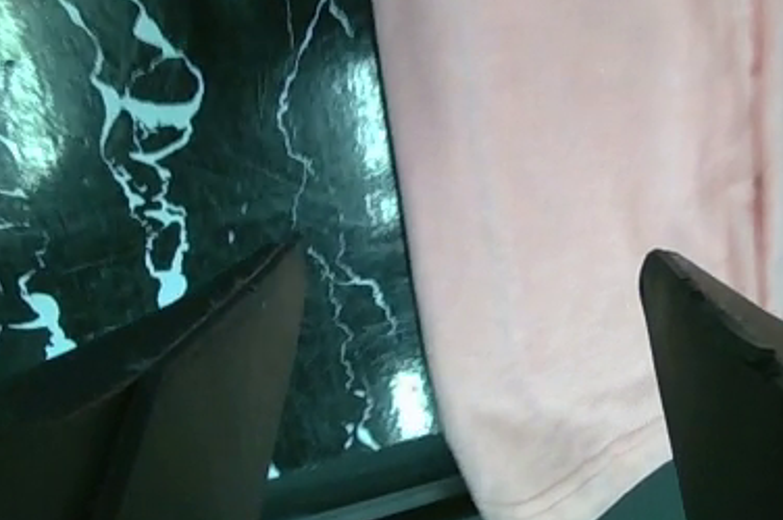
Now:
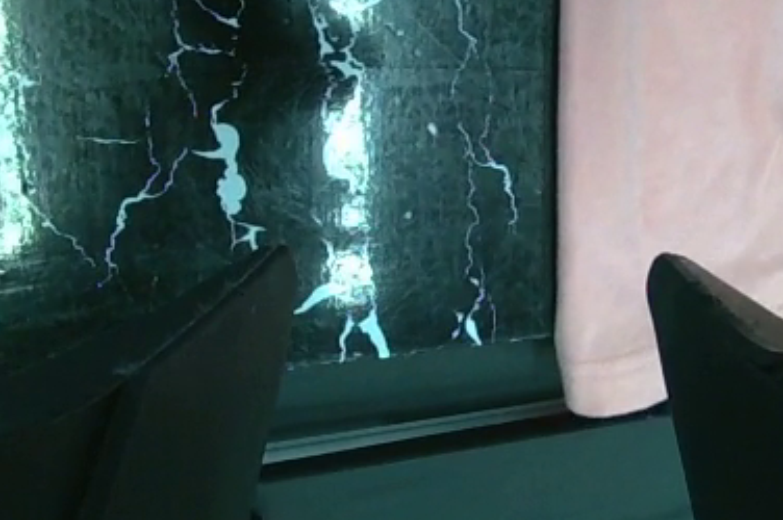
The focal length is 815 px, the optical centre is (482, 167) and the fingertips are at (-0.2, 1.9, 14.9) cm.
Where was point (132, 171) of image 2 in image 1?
out of view
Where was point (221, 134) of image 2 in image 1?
[36, 303]
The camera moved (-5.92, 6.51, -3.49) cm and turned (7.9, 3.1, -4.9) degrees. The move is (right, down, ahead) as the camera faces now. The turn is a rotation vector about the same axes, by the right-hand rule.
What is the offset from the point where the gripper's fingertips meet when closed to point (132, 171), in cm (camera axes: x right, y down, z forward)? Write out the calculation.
In image 1: out of view, so can't triangulate
Depth ≈ 23.4 cm
Right of the camera = (x - centre x) × depth / focal length = (132 - 482) × 23.4 / 815 = -10.0 cm
Down from the camera = (y - centre y) × depth / focal length = (171 - 167) × 23.4 / 815 = 0.1 cm
From the fingertips = (right, down, depth) - fingertips = (-10.0, 0.1, 23.4) - (-0.2, 1.9, 14.9) = (-9.8, -1.8, 8.5) cm
Between the fingers? no
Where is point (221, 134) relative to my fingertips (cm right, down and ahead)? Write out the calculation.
In image 1: (36, 303)
Lens distortion: small
With the camera's turn undone = (36, 303) rotated by (-7.9, -3.1, 4.9) degrees = (-54, 385)
Shift in x = -54 - 221 = -275 px
Pixels from centre = -54 - 482 = -536 px
Depth = (focal length × move right - pixels from centre × move ahead) / shift = (815 × (-5.92) - (-536) × (-3.49)) / (-275) = (-4824.8 - 1870.64) / (-275) = -6695.44 / (-275) = 24.3 cm
Right of the camera = (x - centre x) × depth / focal length = (221 - 482) × 24.3 / 815 = -7.8 cm
Down from the camera = (y - centre y) × depth / focal length = (134 - 167) × 24.3 / 815 = -1.0 cm
From the fingertips = (right, down, depth) - fingertips = (-7.8, -1.0, 24.3) - (-0.2, 1.9, 14.9) = (-7.6, -2.9, 9.4) cm
Between the fingers? no
